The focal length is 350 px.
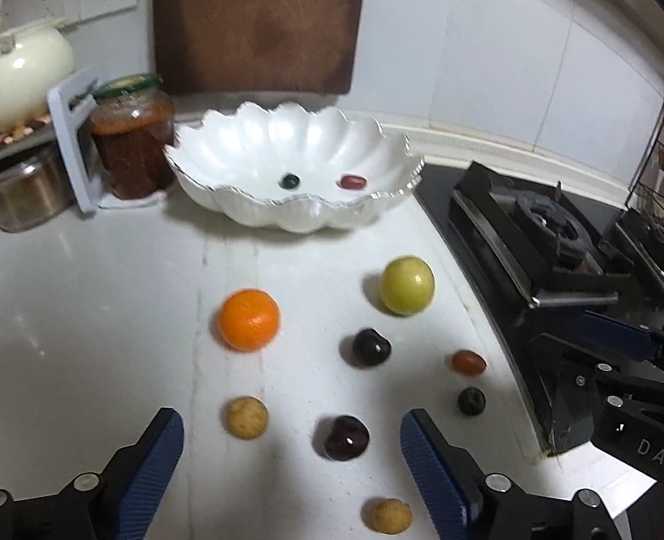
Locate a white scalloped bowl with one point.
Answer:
[296,140]

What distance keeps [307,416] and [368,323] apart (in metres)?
0.095

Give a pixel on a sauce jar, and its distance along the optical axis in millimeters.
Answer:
[134, 137], 314 millimeters

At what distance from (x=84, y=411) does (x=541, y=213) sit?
0.526m

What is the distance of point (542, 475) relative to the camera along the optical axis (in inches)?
7.68

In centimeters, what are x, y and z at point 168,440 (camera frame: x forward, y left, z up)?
(8.6, 4.8, -4.9)

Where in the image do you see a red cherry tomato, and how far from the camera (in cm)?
(352,181), 40.8 cm

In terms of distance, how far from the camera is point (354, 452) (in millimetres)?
186

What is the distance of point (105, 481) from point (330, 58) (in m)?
0.494

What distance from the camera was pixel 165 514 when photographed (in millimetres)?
149

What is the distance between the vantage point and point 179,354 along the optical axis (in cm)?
23.2

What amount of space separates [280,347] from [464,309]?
17.3cm

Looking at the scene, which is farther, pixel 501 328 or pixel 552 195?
pixel 552 195

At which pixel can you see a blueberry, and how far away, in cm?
(290, 181), 39.3 cm

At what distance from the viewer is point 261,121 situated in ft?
1.501

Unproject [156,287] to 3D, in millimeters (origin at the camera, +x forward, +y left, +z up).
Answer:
(276, 151, -12)

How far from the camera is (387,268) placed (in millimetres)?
279

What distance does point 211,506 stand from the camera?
159 millimetres

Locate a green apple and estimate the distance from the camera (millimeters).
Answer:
(407, 285), 267 millimeters

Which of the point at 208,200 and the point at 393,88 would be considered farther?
the point at 393,88

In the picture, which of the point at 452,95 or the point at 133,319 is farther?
the point at 452,95

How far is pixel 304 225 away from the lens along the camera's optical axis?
1.016ft

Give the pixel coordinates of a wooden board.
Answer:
[262, 9]
